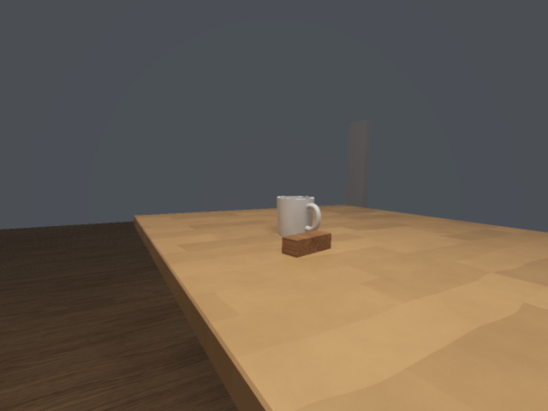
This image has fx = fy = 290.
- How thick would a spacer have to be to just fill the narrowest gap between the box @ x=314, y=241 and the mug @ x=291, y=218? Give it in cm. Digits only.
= 3
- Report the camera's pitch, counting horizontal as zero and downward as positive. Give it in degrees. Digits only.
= 6
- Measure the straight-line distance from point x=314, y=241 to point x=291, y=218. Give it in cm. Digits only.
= 10
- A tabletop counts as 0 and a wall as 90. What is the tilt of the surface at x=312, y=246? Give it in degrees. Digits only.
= 90
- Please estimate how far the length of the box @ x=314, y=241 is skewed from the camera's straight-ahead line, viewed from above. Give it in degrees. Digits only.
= 47
